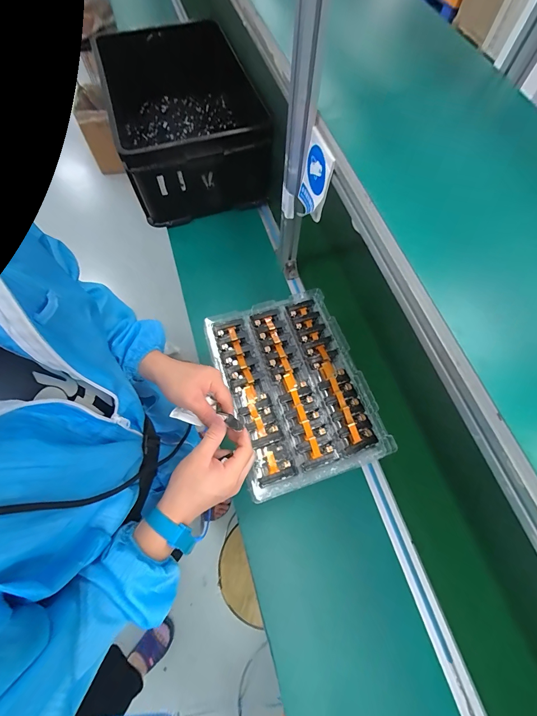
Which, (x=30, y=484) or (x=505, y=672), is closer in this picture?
(x=30, y=484)

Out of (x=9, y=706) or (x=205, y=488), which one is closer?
(x=9, y=706)

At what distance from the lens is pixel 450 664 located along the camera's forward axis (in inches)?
23.64

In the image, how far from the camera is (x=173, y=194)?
2.980ft

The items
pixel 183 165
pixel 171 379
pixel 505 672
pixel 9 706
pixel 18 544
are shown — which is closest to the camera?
pixel 18 544

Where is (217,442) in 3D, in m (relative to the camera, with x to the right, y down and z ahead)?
(-0.070, 0.115, 0.430)

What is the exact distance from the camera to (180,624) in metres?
1.269

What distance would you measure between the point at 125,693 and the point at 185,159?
1696 mm

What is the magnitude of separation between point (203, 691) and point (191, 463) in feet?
4.376

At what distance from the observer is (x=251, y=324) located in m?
0.700

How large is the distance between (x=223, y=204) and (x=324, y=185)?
52.4 centimetres

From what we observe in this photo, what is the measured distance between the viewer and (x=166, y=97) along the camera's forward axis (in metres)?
1.080

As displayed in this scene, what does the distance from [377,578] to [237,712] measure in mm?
1018

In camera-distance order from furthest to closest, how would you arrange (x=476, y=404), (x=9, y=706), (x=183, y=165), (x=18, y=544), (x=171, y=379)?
(x=183, y=165), (x=171, y=379), (x=476, y=404), (x=9, y=706), (x=18, y=544)

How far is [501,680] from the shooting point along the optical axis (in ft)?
1.820

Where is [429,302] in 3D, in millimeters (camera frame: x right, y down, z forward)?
(218, -75, 428)

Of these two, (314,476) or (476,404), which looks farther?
(314,476)

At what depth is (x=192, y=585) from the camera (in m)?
1.338

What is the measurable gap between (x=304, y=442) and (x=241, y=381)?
6.71 inches

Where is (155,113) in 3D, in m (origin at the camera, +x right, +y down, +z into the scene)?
(-0.388, -0.840, 1.085)

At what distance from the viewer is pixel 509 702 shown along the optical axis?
0.538m

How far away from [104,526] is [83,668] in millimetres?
128

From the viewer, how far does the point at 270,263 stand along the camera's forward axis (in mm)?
988
